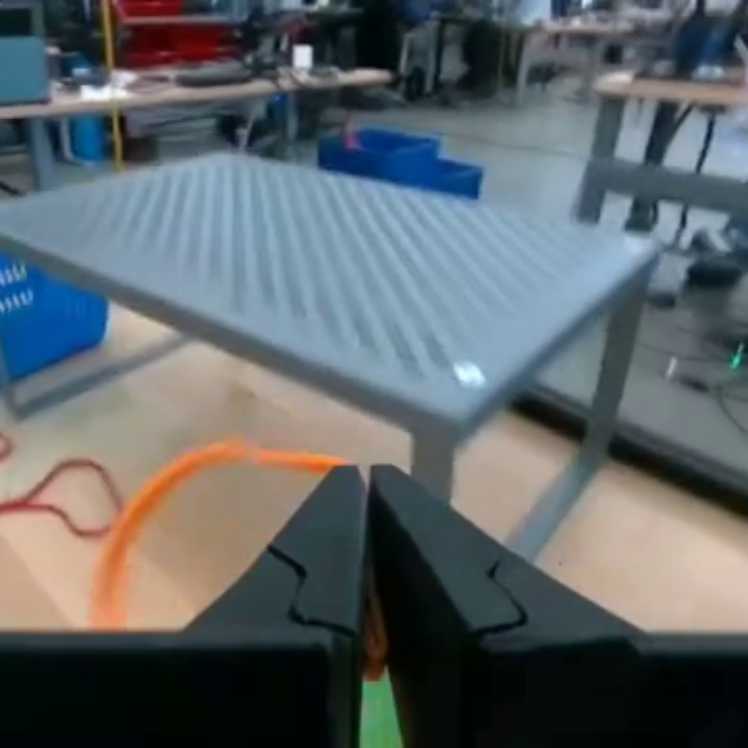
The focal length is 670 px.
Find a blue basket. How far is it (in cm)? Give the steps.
Position in the image: (391, 156)
Edges: (318, 146), (435, 163)
Size in pixels = √((435 - 318)² + (163 - 146)²) = 118 px
True size ≈ 59.1 cm
Depth = focal length · true size / size in pixels = 670 · 59.1 / 118 = 335.6 cm
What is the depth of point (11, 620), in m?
0.301
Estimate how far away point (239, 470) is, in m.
0.396
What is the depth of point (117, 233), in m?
0.346
